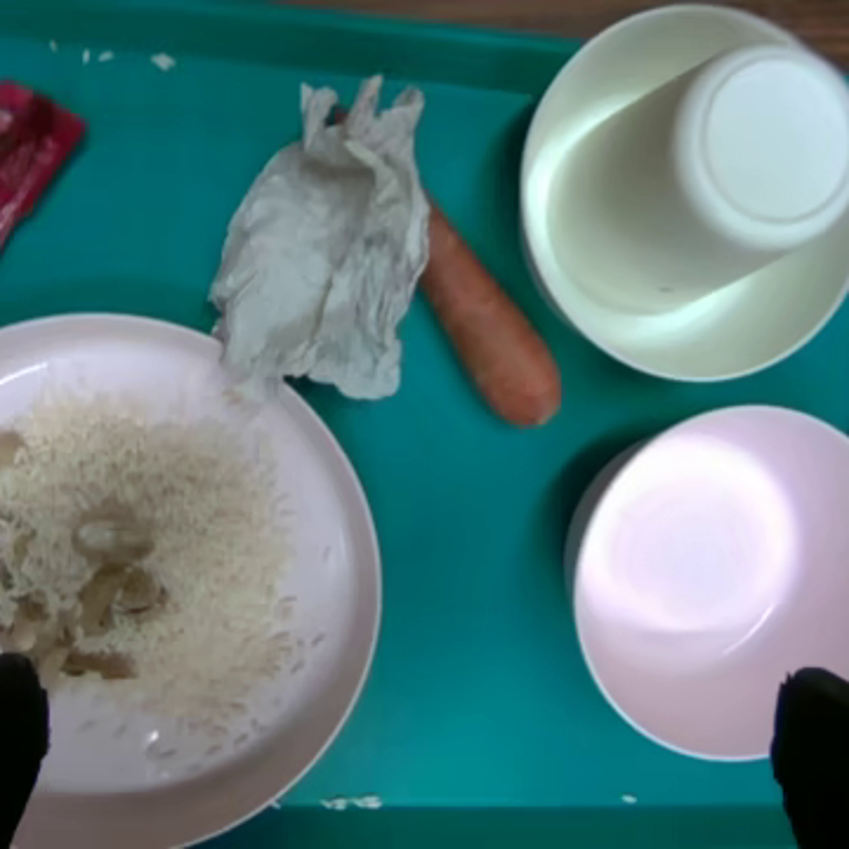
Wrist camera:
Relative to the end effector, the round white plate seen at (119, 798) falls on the left.
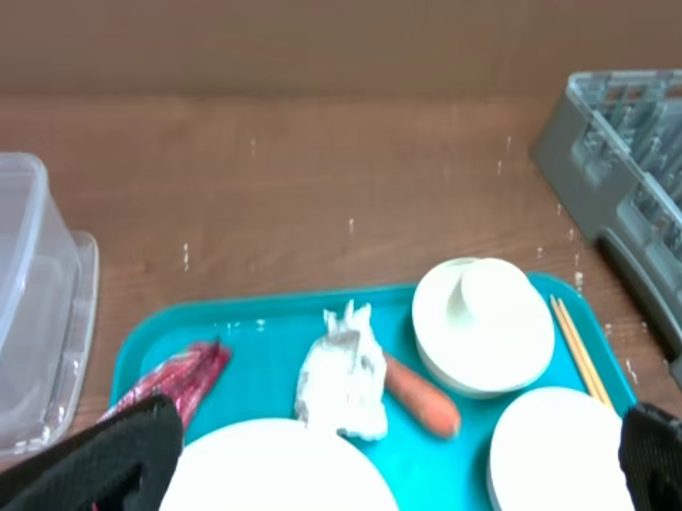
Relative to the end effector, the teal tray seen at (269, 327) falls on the left.
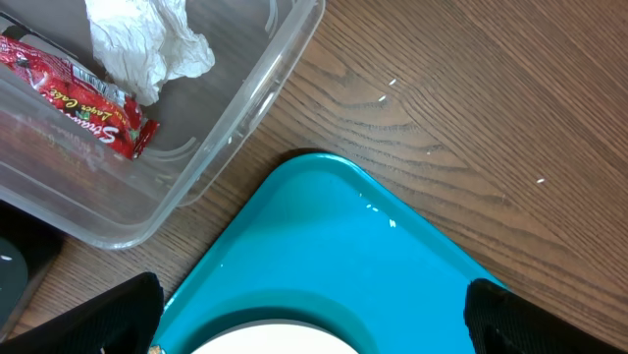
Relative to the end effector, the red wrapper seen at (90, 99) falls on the left.
